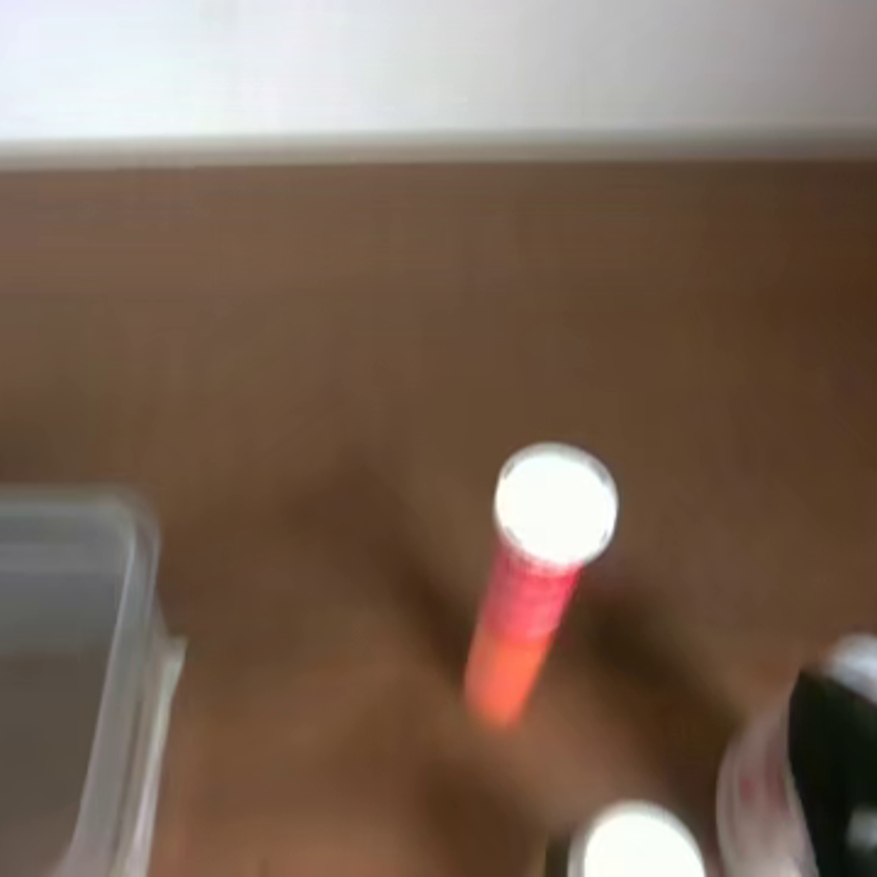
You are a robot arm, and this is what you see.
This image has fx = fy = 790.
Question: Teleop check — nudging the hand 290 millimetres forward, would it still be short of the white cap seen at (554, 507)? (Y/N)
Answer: N

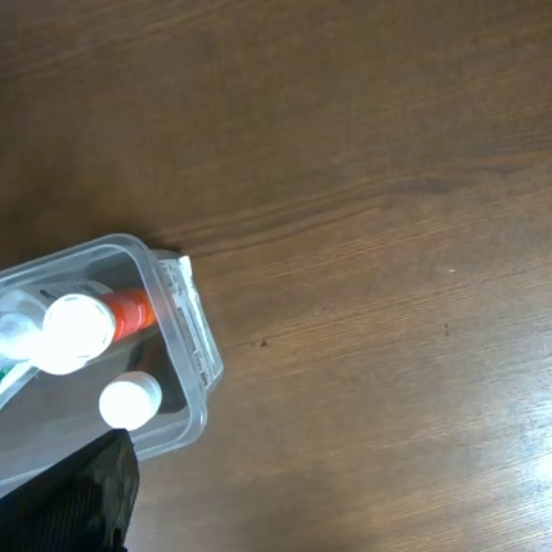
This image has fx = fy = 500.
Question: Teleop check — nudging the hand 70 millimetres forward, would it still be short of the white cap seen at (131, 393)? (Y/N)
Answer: Y

